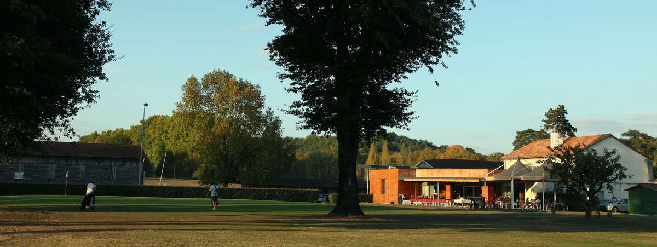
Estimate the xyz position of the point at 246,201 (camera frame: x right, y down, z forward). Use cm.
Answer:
(-724, 683, 5369)

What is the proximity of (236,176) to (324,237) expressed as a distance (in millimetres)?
54150

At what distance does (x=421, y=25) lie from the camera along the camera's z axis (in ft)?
78.8

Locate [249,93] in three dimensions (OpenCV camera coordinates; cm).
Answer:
(-877, -330, 6819)

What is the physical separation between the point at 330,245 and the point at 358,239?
2.20m

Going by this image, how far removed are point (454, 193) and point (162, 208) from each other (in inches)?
1367

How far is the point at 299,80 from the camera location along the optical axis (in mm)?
27766

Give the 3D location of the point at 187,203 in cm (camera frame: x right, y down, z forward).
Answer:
(-989, 561, 4284)

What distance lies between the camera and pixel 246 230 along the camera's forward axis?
18125mm

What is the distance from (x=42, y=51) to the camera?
55.3ft

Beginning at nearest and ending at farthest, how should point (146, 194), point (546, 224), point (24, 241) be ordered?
point (24, 241), point (546, 224), point (146, 194)

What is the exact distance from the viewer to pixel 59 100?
21.0 m

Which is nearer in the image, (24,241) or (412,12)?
(24,241)

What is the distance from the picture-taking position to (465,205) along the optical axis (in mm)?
51781

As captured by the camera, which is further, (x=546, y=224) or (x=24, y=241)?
(x=546, y=224)

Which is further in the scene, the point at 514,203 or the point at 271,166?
the point at 271,166

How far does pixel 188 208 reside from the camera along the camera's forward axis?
33906 millimetres

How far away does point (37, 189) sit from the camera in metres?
61.8

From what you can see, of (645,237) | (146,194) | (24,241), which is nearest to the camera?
(24,241)

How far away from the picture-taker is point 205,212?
29656mm

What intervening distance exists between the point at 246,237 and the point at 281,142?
5826 cm

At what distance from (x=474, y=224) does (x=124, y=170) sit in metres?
55.6

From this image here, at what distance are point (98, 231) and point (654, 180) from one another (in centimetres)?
5878
